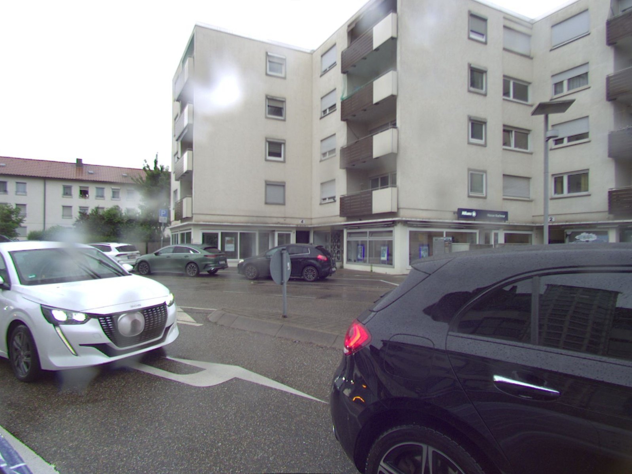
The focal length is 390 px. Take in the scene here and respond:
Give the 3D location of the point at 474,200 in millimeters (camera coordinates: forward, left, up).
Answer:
(21444, -8467, 1876)

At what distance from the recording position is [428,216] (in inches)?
785

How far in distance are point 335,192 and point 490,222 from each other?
8.76m

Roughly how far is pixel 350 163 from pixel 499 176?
8271mm

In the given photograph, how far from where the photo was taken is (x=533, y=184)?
2378cm

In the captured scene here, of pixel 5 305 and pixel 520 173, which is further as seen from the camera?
pixel 520 173

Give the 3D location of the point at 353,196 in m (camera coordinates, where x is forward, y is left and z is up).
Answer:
(21.79, -2.06, 2.16)

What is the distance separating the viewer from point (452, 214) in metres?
20.6

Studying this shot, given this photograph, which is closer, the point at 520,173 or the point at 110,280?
the point at 110,280

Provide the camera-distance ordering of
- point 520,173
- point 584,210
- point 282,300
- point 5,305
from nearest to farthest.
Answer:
point 5,305, point 282,300, point 584,210, point 520,173

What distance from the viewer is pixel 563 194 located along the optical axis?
73.5ft

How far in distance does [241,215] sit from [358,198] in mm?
7345

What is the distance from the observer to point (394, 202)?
62.3 ft

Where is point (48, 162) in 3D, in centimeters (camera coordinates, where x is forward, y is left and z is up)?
(5194, 3636, 983)

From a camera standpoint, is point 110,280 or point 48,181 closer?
point 110,280

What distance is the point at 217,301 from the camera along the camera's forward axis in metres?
9.55

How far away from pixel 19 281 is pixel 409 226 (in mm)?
16840

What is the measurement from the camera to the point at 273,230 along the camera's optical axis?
84.1 ft

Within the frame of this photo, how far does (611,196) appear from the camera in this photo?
2004 cm

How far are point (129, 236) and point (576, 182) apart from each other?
35579 millimetres

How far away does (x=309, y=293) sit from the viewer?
478 inches

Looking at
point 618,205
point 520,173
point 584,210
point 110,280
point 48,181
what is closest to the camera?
point 110,280

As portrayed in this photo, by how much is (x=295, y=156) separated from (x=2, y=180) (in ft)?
136
